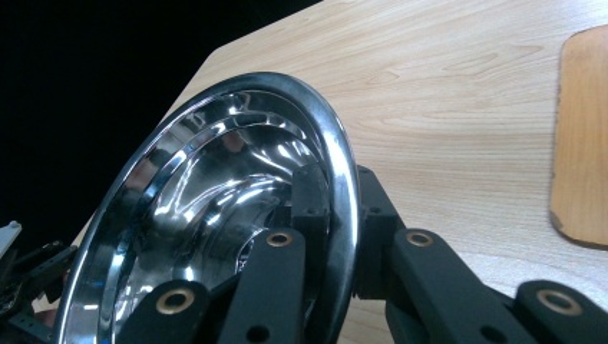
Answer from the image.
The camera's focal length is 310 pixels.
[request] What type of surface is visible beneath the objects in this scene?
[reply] A light wood-grain tabletop
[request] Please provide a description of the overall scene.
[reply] A shiny metal bowl is held tilted by a black gripper above a light wood-grain table. A brown, flat item with a rounded corner is partly visible at the right edge. The area beyond the table at the upper left is very dark.
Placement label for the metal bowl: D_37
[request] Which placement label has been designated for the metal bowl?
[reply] The designated placement label for the metal bowl is D_37.
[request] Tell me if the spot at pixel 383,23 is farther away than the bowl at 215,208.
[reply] Yep
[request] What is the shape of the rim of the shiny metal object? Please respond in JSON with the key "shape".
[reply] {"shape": "round"}
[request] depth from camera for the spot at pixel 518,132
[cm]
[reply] 17.9
